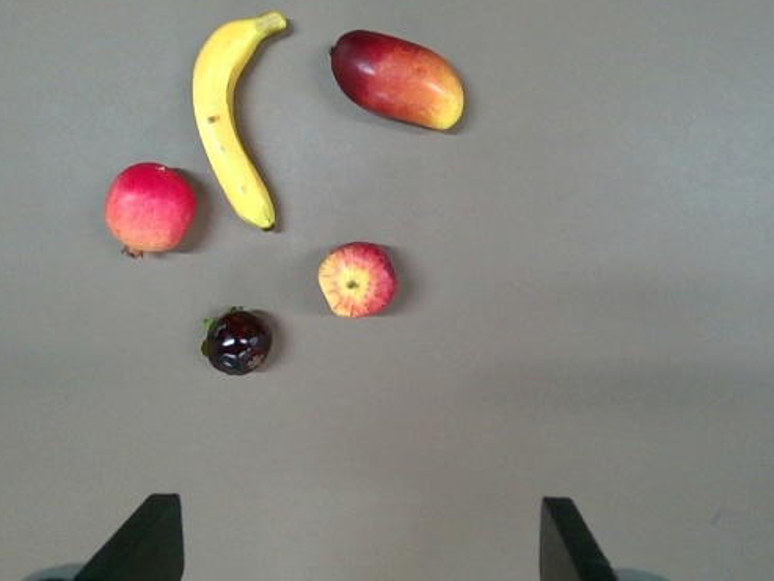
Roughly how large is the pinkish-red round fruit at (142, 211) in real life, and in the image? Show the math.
Real size ≈ 7.8 cm
Endpoints: (109, 228), (191, 187)
Size in pixels = sqrt((191 - 109)^2 + (228 - 187)^2) = 92 px
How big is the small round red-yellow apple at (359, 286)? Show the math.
Real size ≈ 6.5 cm
Endpoints: (342, 245), (372, 314)
Size in pixels = sqrt((372 - 342)^2 + (314 - 245)^2) = 75 px
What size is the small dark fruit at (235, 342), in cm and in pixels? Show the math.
Real size ≈ 6.0 cm
Endpoints: (225, 372), (248, 311)
Size in pixels = sqrt((248 - 225)^2 + (372 - 311)^2) = 65 px
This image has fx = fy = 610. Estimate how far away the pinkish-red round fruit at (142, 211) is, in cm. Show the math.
Distance from the camera = focal length * real size / size in pixels = 610 * 7.8 / 92 = 51.7 cm
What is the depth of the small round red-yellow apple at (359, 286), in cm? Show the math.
Distance from the camera = focal length * real size / size in pixels = 610 * 6.5 / 75 = 52.9 cm
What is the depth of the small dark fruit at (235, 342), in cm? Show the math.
Distance from the camera = focal length * real size / size in pixels = 610 * 6.0 / 65 = 56.3 cm
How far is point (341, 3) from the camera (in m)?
0.547
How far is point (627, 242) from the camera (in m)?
0.567
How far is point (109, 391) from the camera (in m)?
0.612
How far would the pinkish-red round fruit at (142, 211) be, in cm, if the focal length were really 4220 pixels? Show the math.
Distance from the camera = focal length * real size / size in pixels = 4220 * 7.8 / 92 = 357.8 cm
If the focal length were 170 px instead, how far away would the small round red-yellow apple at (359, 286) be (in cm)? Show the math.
Distance from the camera = focal length * real size / size in pixels = 170 * 6.5 / 75 = 14.7 cm
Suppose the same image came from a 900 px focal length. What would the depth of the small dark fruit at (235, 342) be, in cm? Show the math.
Distance from the camera = focal length * real size / size in pixels = 900 * 6.0 / 65 = 83.1 cm
